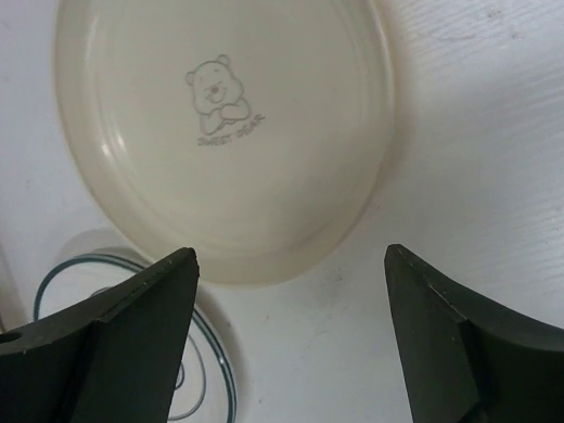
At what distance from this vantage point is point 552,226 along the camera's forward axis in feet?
0.634

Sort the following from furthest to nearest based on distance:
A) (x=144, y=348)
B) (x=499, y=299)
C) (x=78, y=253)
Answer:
(x=78, y=253), (x=499, y=299), (x=144, y=348)

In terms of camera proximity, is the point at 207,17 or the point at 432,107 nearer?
the point at 432,107

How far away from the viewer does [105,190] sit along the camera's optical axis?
0.873 feet

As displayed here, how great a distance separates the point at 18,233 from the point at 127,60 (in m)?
0.191

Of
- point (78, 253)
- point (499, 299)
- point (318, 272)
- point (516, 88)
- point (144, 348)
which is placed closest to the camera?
point (144, 348)

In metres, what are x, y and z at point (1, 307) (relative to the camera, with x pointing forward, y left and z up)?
(0.402, 0.254, -0.087)

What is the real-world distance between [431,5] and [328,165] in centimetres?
9.0

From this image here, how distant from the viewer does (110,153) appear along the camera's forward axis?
0.266m

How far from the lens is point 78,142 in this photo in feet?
0.847

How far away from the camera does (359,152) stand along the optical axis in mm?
218

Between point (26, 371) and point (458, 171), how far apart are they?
19.1cm

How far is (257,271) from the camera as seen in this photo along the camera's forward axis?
0.777 feet

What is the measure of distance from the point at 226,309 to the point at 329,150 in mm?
135

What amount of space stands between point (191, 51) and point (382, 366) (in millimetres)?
215

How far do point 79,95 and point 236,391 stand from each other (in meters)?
0.223

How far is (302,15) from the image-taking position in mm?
208

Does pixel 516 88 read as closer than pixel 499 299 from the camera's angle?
Yes

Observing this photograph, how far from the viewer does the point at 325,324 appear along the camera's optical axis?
265 millimetres

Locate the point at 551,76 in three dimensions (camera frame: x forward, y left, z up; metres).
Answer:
(0.175, -0.116, 0.058)

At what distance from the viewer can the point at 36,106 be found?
0.302 metres

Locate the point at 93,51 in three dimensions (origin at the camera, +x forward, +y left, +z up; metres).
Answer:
(0.254, 0.111, 0.094)

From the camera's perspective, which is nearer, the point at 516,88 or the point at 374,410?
the point at 516,88
